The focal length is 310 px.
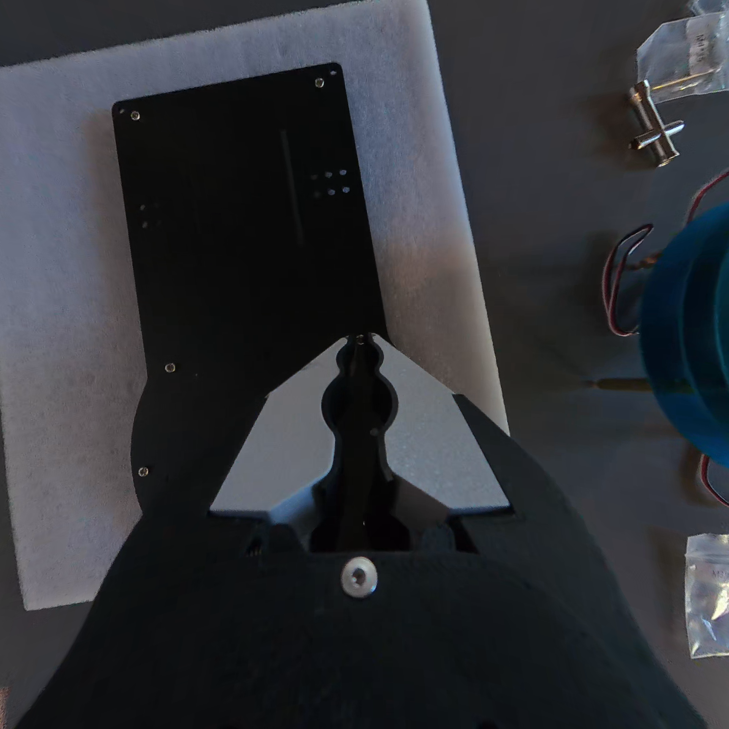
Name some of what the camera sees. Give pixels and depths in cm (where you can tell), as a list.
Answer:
- small silver screw [360, 338]
- white foam sheet [59, 236]: 17.6 cm
- flat black metal plate [244, 221]: 16.8 cm

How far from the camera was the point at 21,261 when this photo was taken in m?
0.18

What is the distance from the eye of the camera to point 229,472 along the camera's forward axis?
0.07m

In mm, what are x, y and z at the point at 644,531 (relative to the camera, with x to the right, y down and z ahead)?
(153, 91, 167)

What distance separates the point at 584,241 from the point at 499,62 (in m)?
0.12

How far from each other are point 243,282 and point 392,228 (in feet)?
0.29

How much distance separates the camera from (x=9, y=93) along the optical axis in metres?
0.18

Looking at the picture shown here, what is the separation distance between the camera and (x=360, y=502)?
0.530 feet

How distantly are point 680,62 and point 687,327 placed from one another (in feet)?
0.60

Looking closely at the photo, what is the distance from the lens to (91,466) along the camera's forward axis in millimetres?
172

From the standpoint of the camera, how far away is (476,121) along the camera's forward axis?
179mm

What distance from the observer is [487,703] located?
3.8 centimetres

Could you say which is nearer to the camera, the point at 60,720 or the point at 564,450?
the point at 60,720

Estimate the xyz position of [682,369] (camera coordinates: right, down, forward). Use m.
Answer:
(0.117, 0.002, 0.112)

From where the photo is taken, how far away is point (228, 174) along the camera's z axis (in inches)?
6.67

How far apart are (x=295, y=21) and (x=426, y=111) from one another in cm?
9.5

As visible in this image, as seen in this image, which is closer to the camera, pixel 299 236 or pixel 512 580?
pixel 512 580
